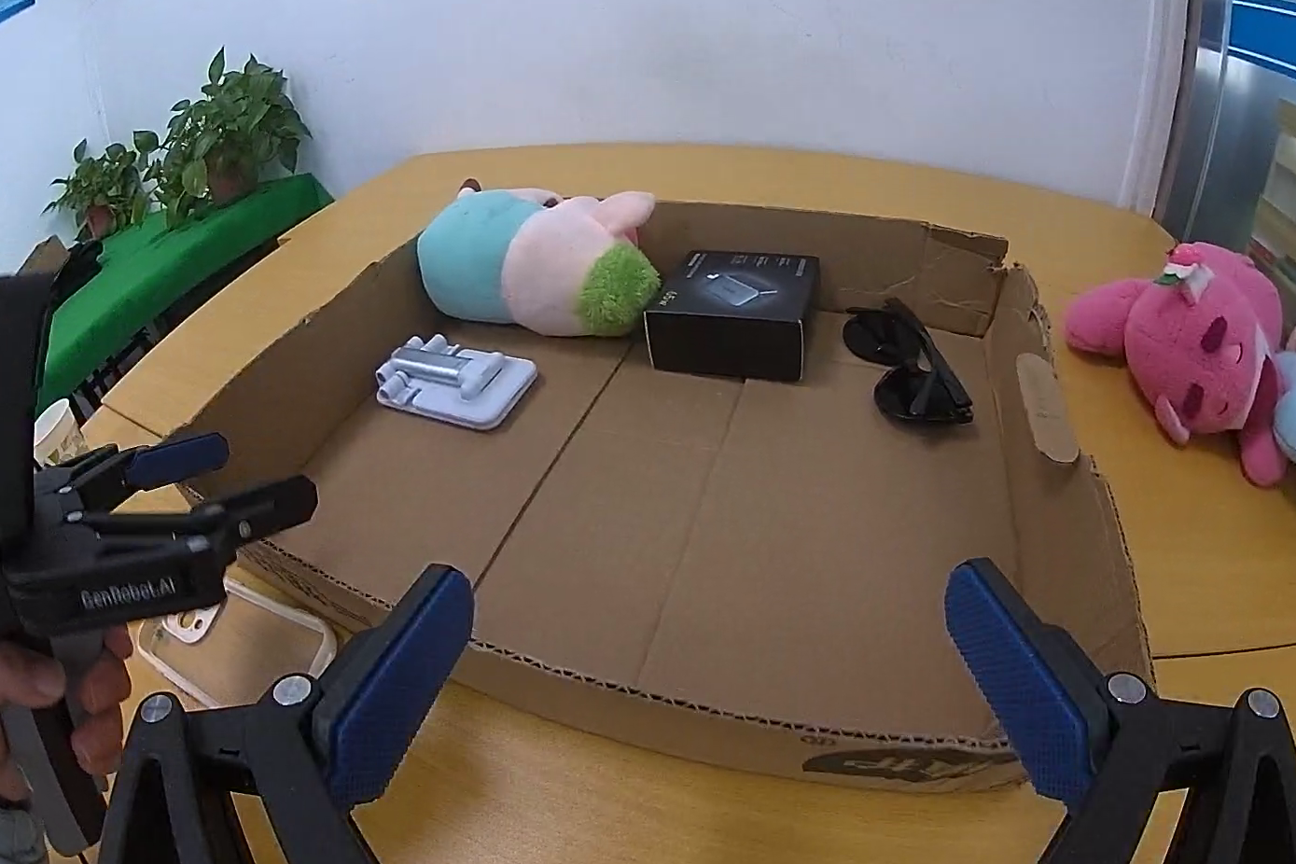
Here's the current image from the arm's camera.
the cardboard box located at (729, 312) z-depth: 34.6 cm
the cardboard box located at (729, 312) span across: 10.1 cm
